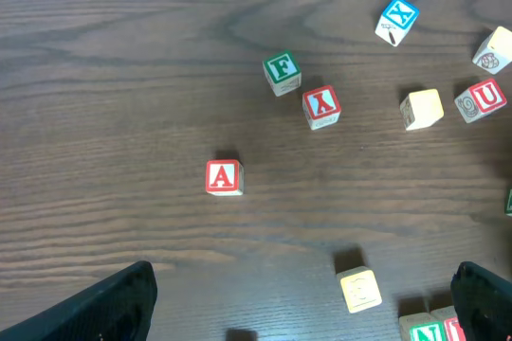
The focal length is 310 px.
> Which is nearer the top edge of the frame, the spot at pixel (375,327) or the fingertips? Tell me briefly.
The fingertips are closer to the top edge than the spot at pixel (375,327).
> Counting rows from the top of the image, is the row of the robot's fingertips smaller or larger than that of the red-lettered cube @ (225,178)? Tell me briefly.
The row number is larger for the robot's fingertips.
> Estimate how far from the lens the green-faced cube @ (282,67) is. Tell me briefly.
0.307 metres or so.
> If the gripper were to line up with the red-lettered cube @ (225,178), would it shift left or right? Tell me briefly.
Hmm, left.
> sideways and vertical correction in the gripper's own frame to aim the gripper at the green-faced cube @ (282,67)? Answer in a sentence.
It's 0.019 metres to the left and 0.030 metres up in the gripper's frame.
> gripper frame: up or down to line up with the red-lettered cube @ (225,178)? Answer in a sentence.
It's down.
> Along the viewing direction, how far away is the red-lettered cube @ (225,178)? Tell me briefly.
0.285 metres, roughly.
